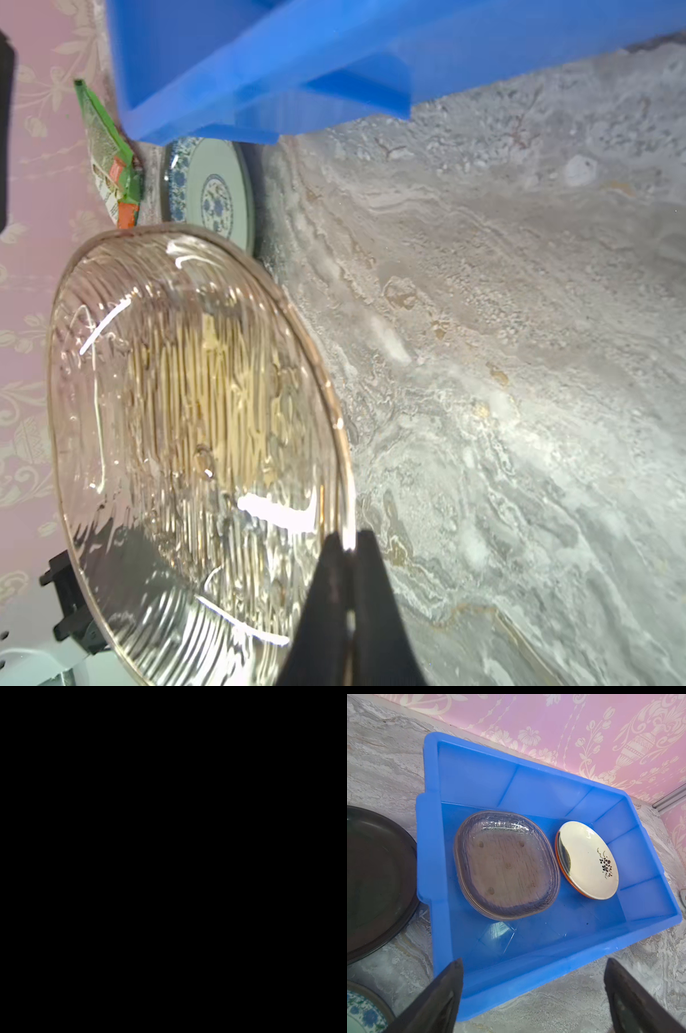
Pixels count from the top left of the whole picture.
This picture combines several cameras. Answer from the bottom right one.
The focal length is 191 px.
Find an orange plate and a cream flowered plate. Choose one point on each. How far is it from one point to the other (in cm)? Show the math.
Orange plate: at (559, 861), depth ≈ 31.5 cm
Cream flowered plate: at (587, 860), depth ≈ 37.7 cm
Gap in the image plane ≈ 6.5 cm
Depth gap = 37.7 - 31.5 = 6.2 cm
Straight-line distance = √(gap in the image plane² + depth gap²) = √(6.5² + 6.2²) = 9.0 cm
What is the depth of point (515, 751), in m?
0.435
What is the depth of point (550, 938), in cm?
28.0
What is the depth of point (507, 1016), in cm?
21.9
